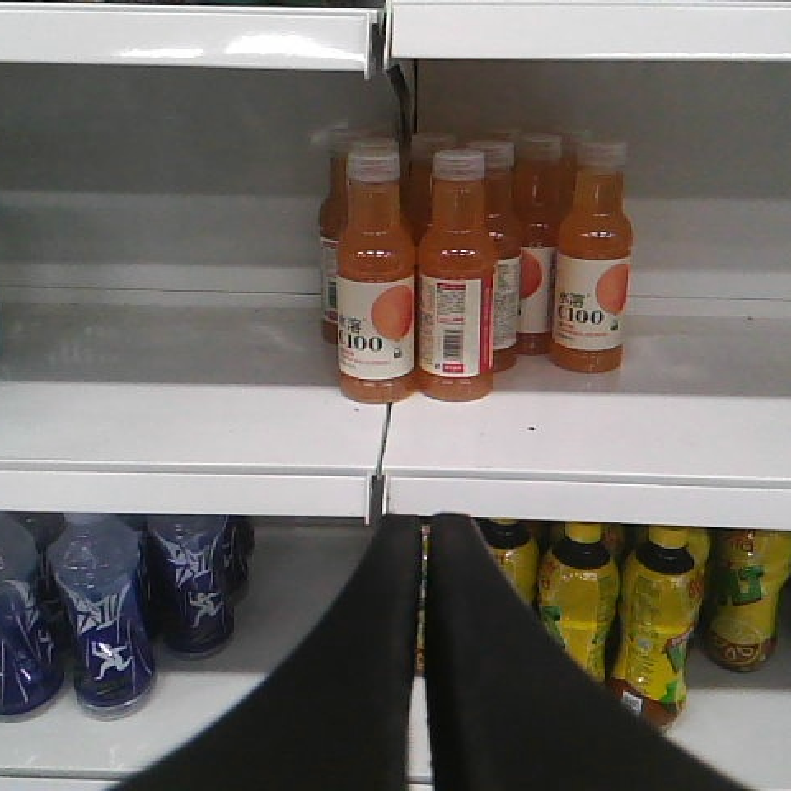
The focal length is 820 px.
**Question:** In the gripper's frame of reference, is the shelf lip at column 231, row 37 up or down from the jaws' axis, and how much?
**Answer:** up by 8.0 cm

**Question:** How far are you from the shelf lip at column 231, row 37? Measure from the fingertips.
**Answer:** 40.5 cm

